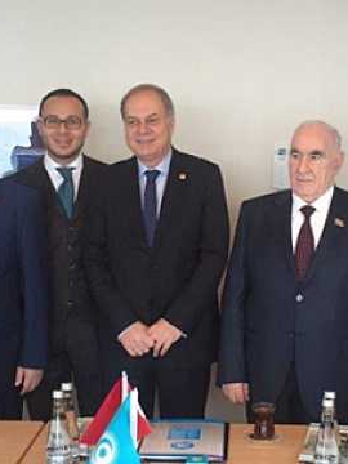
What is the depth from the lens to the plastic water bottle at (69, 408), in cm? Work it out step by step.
Edge pixels: (65, 382), (75, 441)
Real size across the view: about 15.7 cm
Size in pixels = sqrt((75 - 65)^2 + (441 - 382)^2) = 60 px
Focal length: about 800 px
Distance = focal length * real size / size in pixels = 800 * 15.7 / 60 = 209.3 cm
